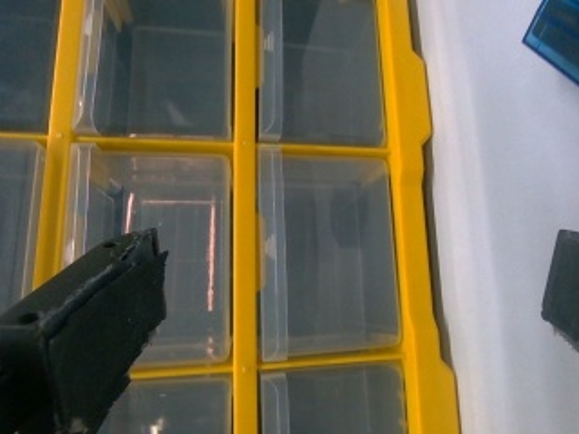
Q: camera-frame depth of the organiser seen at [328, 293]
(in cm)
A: 22.0 centimetres
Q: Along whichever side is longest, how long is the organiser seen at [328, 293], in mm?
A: 111 millimetres
